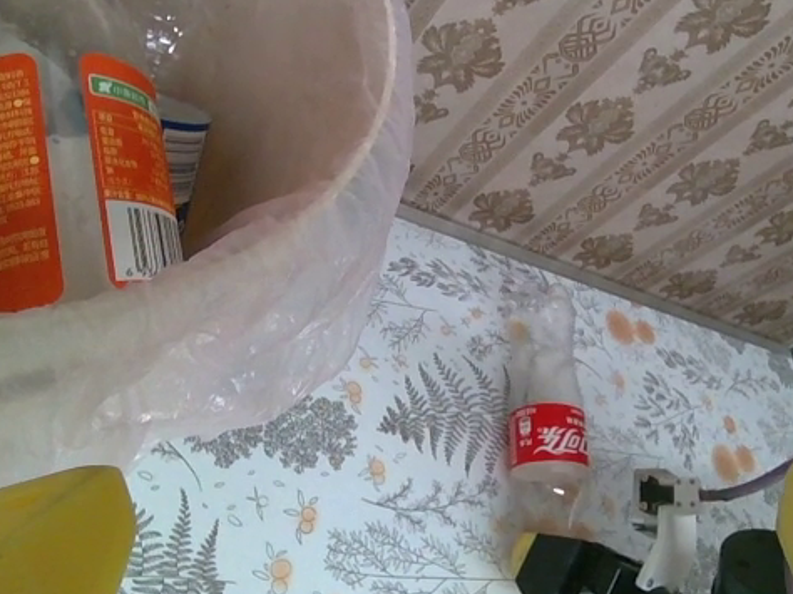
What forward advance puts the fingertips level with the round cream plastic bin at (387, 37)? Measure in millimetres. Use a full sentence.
To be level with the round cream plastic bin at (387, 37), the gripper must still advance 152 millimetres.
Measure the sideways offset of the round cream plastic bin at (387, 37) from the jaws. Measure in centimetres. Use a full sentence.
Lining my fingers up with the round cream plastic bin at (387, 37) takes a sideways move of 2.0 centimetres to the left.
